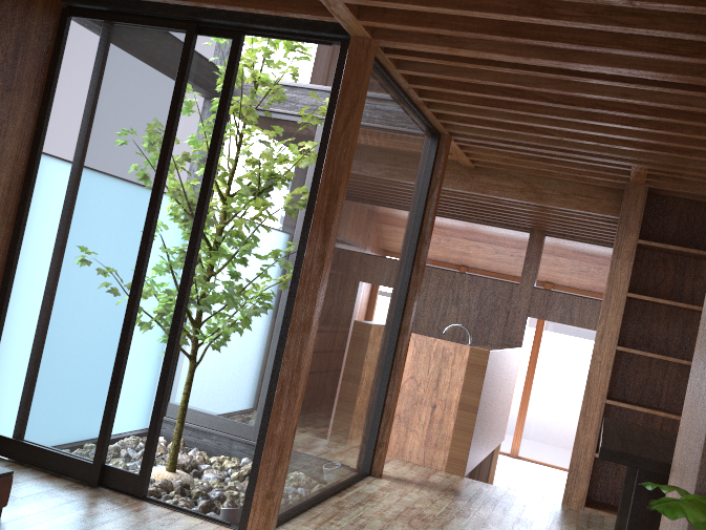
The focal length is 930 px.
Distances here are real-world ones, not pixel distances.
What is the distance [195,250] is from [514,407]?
771 cm

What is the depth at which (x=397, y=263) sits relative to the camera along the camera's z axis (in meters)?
5.83

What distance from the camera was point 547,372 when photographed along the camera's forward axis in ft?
37.1

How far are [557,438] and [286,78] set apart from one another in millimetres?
6458

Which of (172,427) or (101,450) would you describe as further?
(172,427)

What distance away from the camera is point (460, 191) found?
748 cm

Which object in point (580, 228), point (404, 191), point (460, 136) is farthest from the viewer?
point (580, 228)

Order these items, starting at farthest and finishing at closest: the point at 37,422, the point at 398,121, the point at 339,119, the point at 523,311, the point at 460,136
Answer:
the point at 523,311
the point at 460,136
the point at 398,121
the point at 37,422
the point at 339,119

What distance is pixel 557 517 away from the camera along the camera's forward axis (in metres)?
6.12

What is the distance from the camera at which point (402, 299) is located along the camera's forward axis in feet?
20.1

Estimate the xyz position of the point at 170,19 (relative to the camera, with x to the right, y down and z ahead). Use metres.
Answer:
(-0.90, -1.21, 4.50)

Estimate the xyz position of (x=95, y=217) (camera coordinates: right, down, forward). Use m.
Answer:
(-1.26, -0.23, 4.50)

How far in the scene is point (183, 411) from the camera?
5.44m

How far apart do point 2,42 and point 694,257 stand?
16.1 feet

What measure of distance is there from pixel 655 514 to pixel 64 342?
2875 mm

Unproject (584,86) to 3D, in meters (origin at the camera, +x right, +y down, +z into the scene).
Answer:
(1.08, -0.83, 4.40)

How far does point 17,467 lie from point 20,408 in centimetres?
29

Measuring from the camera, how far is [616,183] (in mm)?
6908

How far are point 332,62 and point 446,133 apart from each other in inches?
38.8

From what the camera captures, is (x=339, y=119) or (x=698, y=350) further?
(x=339, y=119)

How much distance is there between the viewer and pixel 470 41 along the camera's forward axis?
404 cm

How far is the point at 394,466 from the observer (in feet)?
21.8

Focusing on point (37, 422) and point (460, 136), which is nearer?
point (37, 422)
